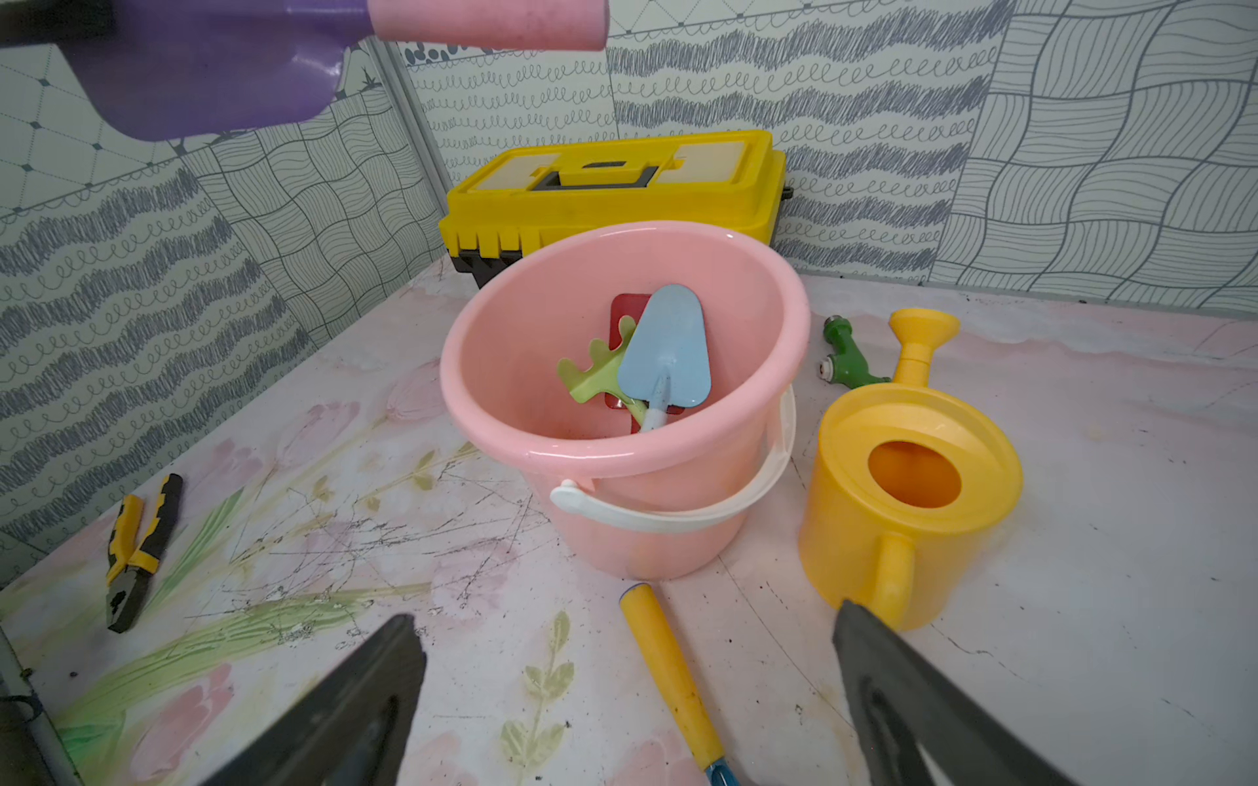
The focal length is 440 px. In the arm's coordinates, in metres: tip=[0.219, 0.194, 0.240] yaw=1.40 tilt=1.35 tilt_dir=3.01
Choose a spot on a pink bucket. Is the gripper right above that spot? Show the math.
Pink bucket: pixel (648, 498)
Spot straight below the gripper: below the picture
Gap right in the picture ≈ -0.001 m
Gap up in the picture ≈ 0.094 m
Picture right, in the arm's axes = (cos(yaw), sin(yaw)) = (cos(1.40), sin(1.40)) = (0.170, 0.985)
Picture up, in the arm's axes = (-sin(yaw), cos(yaw)) = (-0.985, 0.170)
Move = gap right × picture right + gap up × picture up = -0.001 × (0.170, 0.985) + 0.094 × (-0.985, 0.170) = (-0.093, 0.015) m
New position = tip + move = (0.219, 0.194) + (-0.093, 0.015) = (0.126, 0.209) m
Length of the move = √((-0.093)² + 0.015²) = 0.094 m
Lined up (within 0.02 m)? 0.094 ≥ 0.02, so no
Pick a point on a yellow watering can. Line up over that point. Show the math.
Yellow watering can: pixel (914, 489)
Spot straight below the gripper: below the picture
Gap right in the picture ≈ 0.148 m
Gap up in the picture ≈ 0.119 m
Picture right, in the arm's axes = (cos(yaw), sin(yaw)) = (cos(1.40), sin(1.40)) = (0.170, 0.985)
Picture up, in the arm's axes = (-sin(yaw), cos(yaw)) = (-0.985, 0.170)
Move = gap right × picture right + gap up × picture up = 0.148 × (0.170, 0.985) + 0.119 × (-0.985, 0.170) = (-0.092, 0.166) m
New position = tip + move = (0.219, 0.194) + (-0.092, 0.166) = (0.127, 0.360) m
Length of the move = √((-0.092)² + 0.166²) = 0.190 m
Lined up before moving (within 0.02 m)? 0.190 ≥ 0.02, so no
